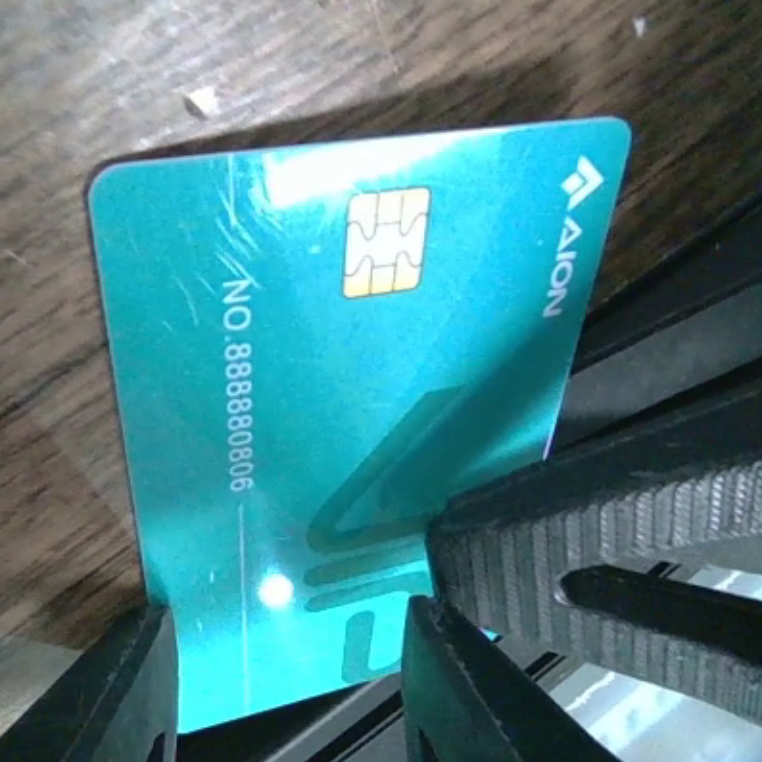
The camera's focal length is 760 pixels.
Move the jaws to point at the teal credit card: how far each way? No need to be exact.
Right: 1 cm / up: 4 cm

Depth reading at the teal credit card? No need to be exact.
8 cm

